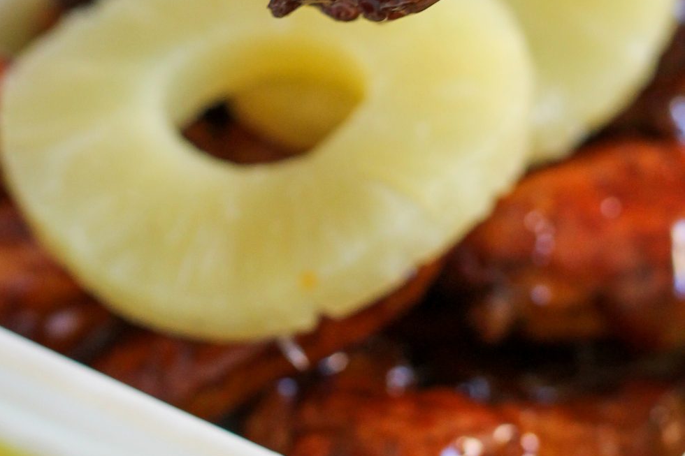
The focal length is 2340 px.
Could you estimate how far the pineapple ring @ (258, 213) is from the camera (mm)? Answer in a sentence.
The range from the camera to the pineapple ring @ (258, 213) is 361 millimeters.
